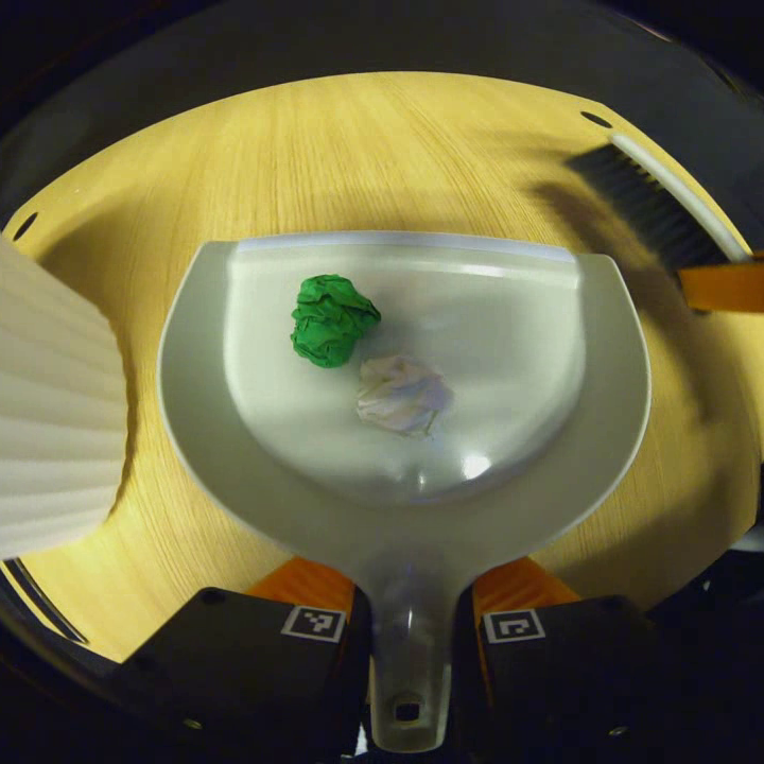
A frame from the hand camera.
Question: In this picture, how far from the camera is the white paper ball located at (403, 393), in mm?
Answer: 131 millimetres.

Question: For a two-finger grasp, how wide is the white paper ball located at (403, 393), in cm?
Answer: 3.6 centimetres.

